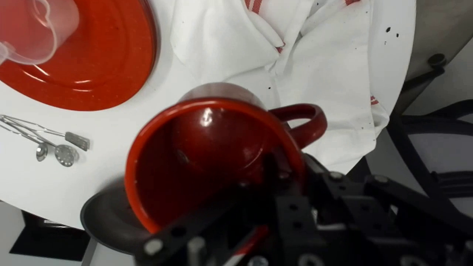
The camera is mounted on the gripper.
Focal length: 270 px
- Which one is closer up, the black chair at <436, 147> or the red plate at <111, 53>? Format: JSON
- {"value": "red plate"}
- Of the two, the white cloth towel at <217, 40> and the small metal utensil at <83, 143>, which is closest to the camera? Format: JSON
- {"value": "white cloth towel"}
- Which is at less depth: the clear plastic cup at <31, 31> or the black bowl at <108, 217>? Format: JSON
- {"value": "clear plastic cup"}
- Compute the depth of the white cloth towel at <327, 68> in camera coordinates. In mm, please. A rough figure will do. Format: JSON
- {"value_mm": 412}
